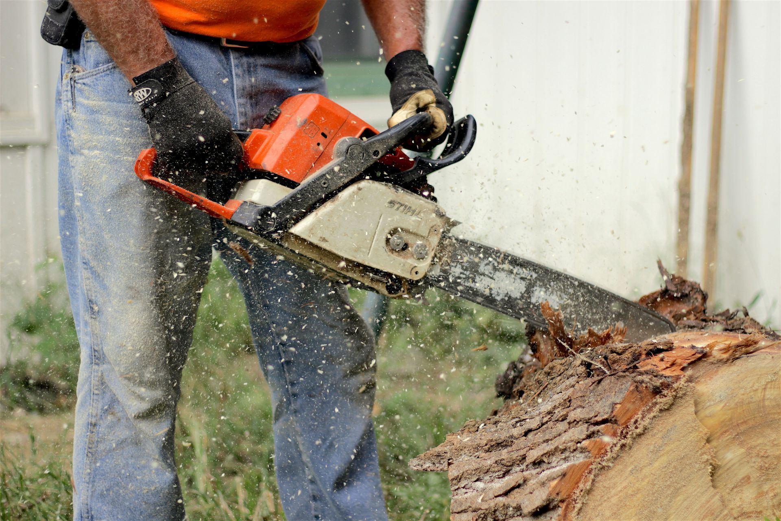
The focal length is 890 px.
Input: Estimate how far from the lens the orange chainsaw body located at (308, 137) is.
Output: 1312 mm
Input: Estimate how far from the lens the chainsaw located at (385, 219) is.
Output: 1311 mm
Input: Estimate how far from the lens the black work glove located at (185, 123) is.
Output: 1214 mm
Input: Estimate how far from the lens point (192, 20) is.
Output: 1275 mm
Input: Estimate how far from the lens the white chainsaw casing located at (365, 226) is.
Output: 1301 mm
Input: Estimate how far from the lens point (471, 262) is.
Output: 1388 mm
